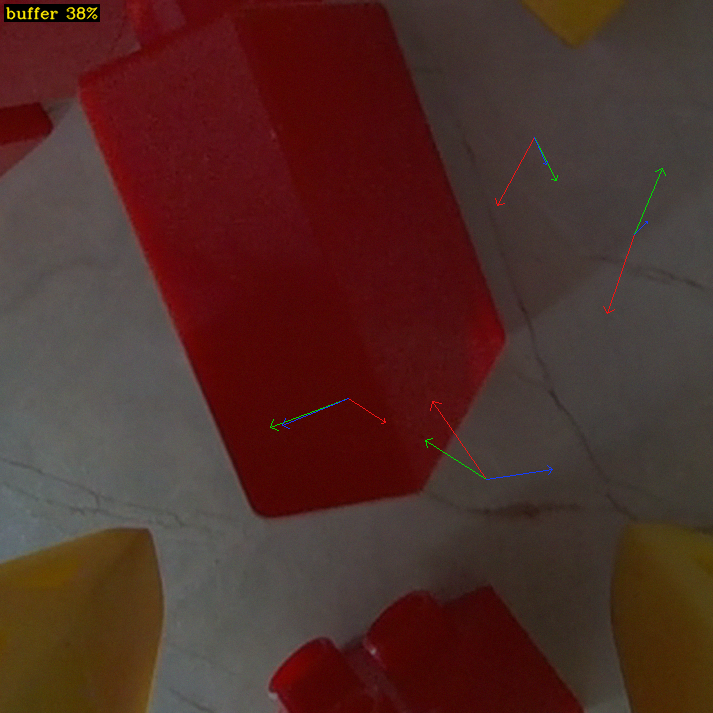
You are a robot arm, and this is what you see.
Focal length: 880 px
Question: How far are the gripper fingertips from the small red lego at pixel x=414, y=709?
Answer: The gap is 0.5 in.

